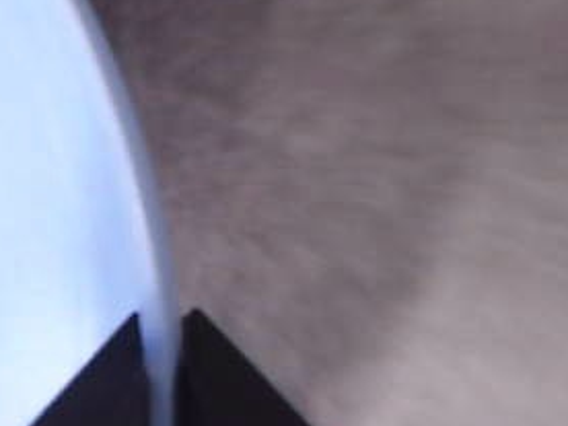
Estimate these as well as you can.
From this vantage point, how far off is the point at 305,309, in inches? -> 7.2 inches
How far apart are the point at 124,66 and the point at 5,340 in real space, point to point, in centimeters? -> 6.7 centimeters
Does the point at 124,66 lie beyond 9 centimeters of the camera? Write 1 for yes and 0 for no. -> 1
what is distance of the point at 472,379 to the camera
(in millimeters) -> 181 millimeters
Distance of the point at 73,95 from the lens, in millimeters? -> 122 millimeters
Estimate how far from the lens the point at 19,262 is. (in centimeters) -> 13.2 centimeters
